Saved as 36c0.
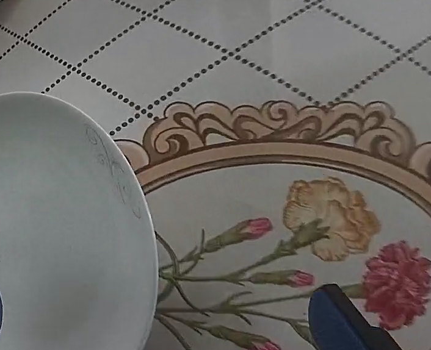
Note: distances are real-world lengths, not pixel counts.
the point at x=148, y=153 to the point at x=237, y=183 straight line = 56 millimetres.
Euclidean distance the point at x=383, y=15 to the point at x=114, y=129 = 183 millimetres.
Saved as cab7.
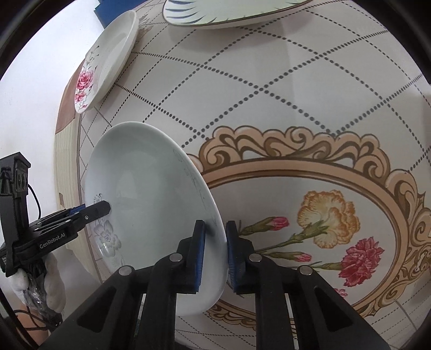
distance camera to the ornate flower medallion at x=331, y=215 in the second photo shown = 96 millimetres.
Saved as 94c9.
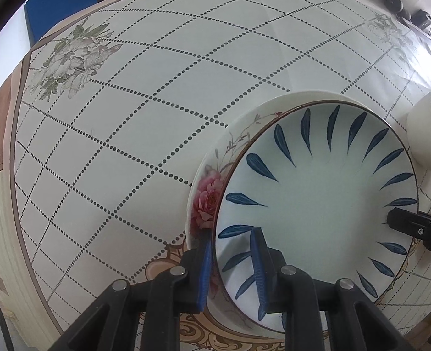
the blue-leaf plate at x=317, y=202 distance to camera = 129 millimetres.
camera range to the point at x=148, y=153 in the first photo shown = 219 millimetres.
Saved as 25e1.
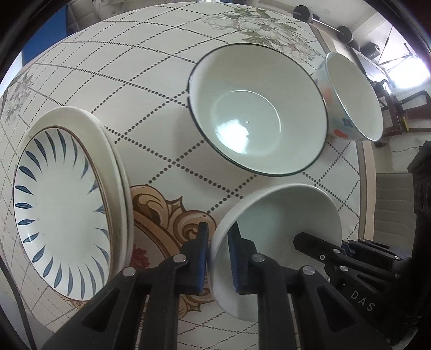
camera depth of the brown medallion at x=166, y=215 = 149 millimetres.
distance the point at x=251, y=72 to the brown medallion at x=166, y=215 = 157 millimetres.
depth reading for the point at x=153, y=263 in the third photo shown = 158 millimetres.
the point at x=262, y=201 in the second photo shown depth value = 118 millimetres.
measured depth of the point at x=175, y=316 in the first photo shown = 205 millimetres.
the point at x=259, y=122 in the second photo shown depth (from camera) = 112 millimetres.
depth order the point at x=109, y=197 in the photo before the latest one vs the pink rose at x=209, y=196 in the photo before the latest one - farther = The point at x=109, y=197 in the photo before the latest one.
